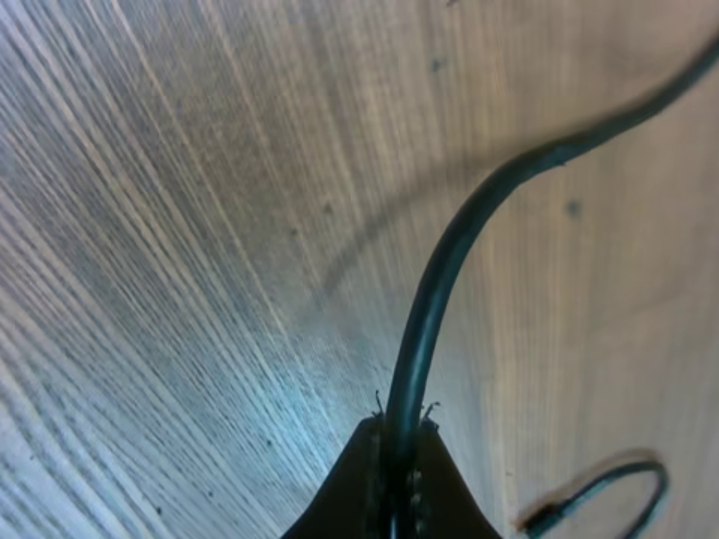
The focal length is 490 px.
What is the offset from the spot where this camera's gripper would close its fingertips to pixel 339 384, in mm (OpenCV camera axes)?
(-13, 4, 67)

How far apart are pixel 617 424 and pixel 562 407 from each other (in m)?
0.050

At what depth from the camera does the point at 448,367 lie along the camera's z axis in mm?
175

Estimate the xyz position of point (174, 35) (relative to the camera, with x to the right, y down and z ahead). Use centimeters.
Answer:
(-3.7, -4.8, 10.1)

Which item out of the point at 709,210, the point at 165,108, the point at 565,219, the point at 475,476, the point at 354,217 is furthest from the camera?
the point at 475,476

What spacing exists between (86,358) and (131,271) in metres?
0.028

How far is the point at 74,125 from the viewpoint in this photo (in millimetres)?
104

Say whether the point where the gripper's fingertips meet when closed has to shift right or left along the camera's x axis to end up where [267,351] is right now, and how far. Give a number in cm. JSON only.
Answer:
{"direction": "left", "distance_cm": 3.4}

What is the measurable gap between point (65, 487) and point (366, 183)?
0.124m

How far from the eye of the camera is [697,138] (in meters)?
0.159

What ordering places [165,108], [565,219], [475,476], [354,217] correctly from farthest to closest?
1. [475,476]
2. [565,219]
3. [354,217]
4. [165,108]

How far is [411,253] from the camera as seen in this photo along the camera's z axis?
146 millimetres

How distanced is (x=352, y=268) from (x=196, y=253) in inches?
1.66

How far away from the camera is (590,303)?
0.602 ft

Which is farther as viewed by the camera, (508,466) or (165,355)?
(508,466)

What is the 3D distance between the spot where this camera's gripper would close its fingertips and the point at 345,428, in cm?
8.3

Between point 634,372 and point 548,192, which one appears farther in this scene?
point 634,372

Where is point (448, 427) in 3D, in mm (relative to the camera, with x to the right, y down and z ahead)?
(36, 63, 192)

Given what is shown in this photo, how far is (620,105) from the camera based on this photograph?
14.3 cm

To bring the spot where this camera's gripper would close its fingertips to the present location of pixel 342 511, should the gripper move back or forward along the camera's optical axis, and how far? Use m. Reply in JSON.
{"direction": "back", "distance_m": 0.035}

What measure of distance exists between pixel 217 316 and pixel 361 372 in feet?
0.171

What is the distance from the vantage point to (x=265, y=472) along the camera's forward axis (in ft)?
0.561

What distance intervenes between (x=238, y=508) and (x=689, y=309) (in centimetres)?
20.7

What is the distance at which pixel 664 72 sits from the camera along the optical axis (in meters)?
0.142

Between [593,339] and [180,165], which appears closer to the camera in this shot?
[180,165]

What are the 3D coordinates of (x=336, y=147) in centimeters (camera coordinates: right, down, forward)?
(-0.6, -3.1, 12.3)

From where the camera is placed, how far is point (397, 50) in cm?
11.6
